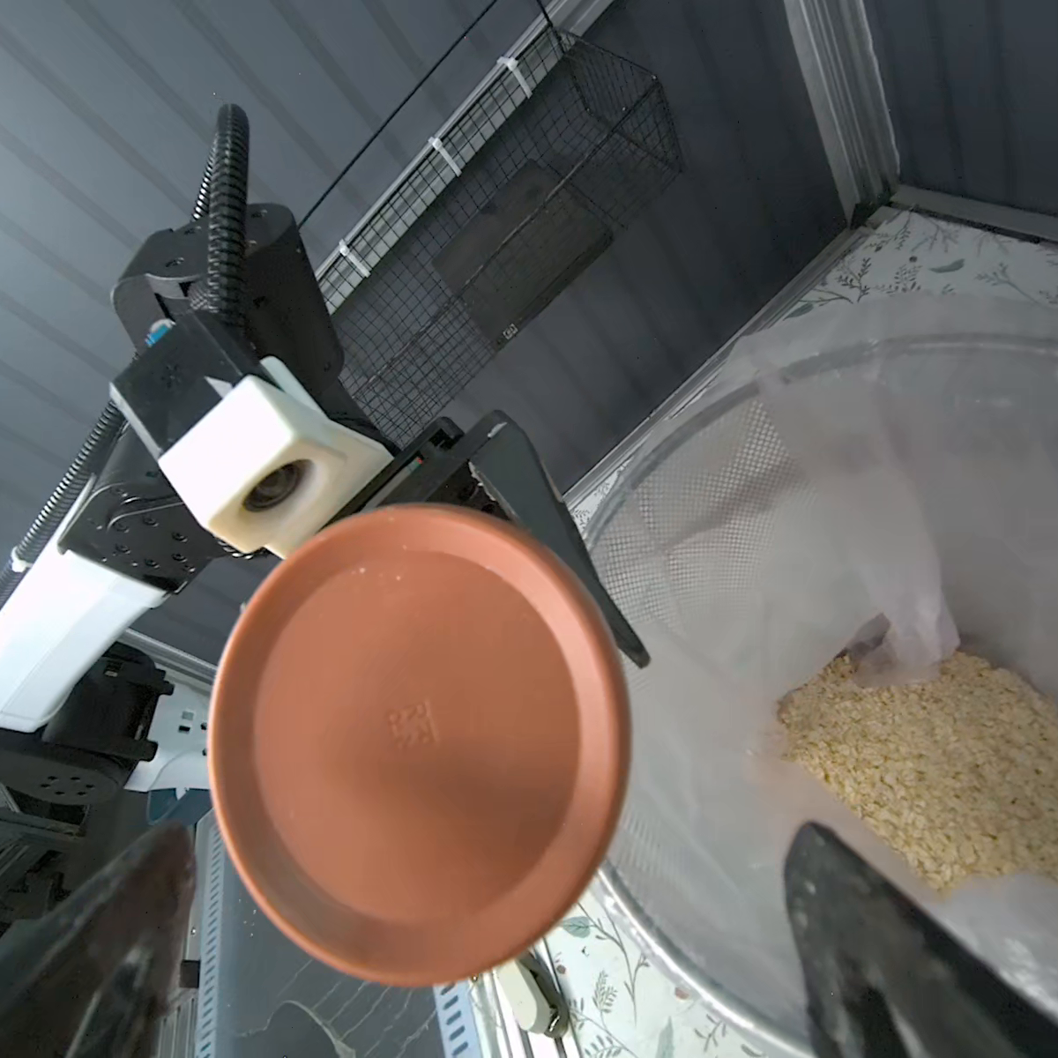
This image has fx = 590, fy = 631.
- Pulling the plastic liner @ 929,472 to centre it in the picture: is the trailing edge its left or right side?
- right
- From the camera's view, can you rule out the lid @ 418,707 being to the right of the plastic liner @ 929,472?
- yes
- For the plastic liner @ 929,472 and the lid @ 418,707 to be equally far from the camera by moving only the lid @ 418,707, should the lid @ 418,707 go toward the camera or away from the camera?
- away from the camera
